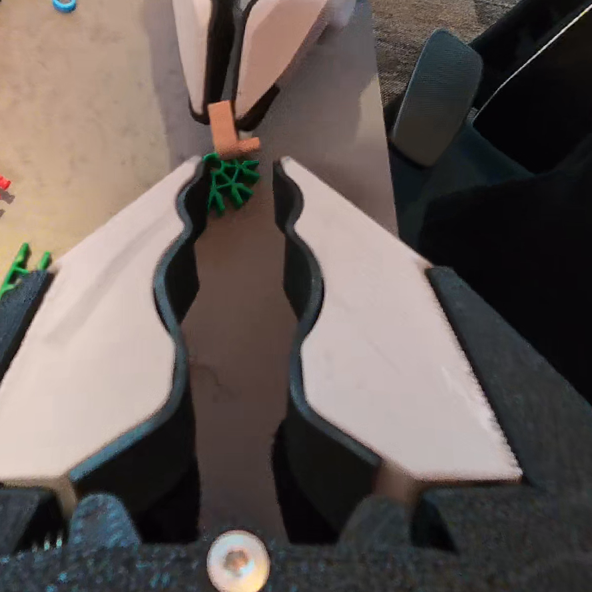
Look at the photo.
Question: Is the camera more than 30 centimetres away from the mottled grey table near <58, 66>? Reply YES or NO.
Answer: NO

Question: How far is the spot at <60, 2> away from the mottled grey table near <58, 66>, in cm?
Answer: Roughly 2.9 centimetres in a straight line.

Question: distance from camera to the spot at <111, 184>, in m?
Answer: Close to 0.192 metres.

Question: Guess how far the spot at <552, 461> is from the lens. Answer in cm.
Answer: The depth is 7.1 centimetres.

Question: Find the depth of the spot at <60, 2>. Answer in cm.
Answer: Roughly 19.5 centimetres.

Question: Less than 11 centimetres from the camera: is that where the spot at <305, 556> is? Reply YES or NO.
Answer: YES

